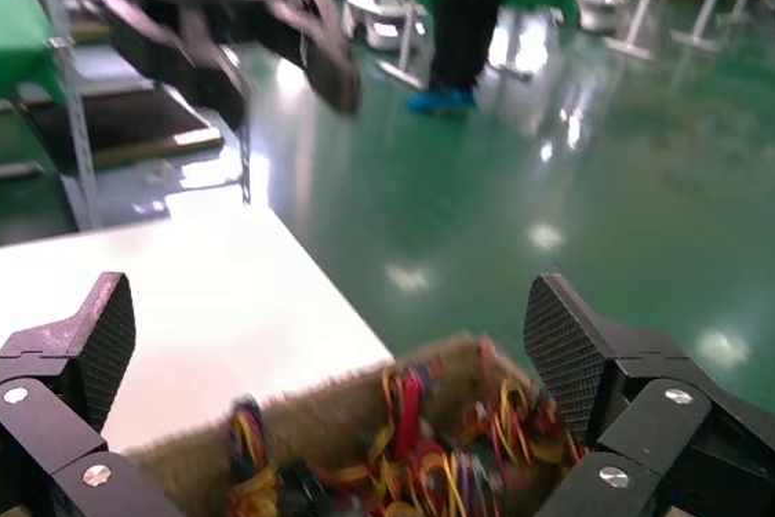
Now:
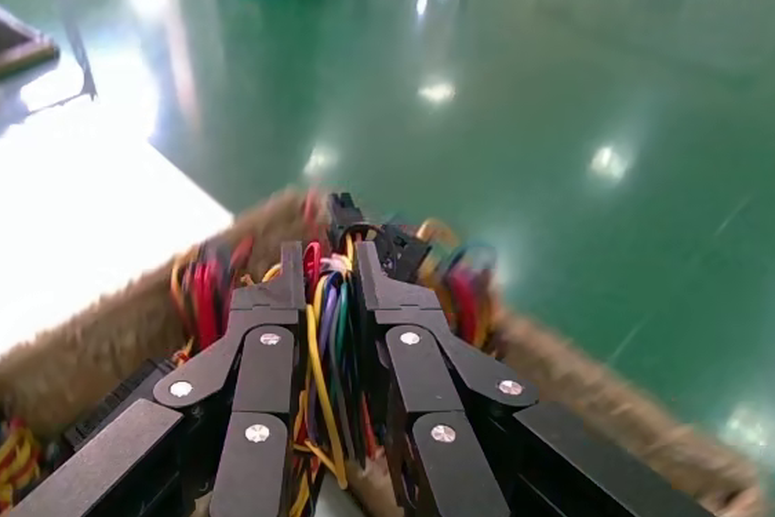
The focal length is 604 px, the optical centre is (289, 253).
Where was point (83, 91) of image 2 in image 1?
[237, 181]
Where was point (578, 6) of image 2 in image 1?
[708, 183]
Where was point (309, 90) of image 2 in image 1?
[431, 213]
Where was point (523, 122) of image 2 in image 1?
[636, 285]
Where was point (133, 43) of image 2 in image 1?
[278, 139]
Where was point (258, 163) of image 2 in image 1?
[373, 271]
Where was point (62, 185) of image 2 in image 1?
[234, 267]
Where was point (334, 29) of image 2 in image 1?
[463, 161]
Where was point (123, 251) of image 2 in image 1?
[279, 334]
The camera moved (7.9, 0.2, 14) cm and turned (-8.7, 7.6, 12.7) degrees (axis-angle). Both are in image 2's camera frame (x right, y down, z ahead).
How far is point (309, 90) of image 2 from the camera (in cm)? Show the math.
Match in image 1: (431, 213)
Lens distortion: small
Corrected for the turn = (431, 213) rotated by (8.7, -7.6, -12.7) degrees = (329, 100)
Shift in x = 329 - 309 = 20 px
Pixels from centre = 329 - 289 = 40 px
Depth = (focal length * move right - pixels from centre * move ahead) / shift = (604 * 7.9 - 40 * 14) / 20 = (4771.6 - 560) / 20 = 4211.6 / 20 = 210.6 cm
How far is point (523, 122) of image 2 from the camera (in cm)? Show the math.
Match in image 1: (636, 285)
Lens distortion: small
Corrected for the turn = (636, 285) rotated by (8.7, -7.6, -12.7) degrees = (529, 130)
Shift in y = 130 - 122 = 8 px, too small to triangulate
Estimated depth ≈ 191.2 cm
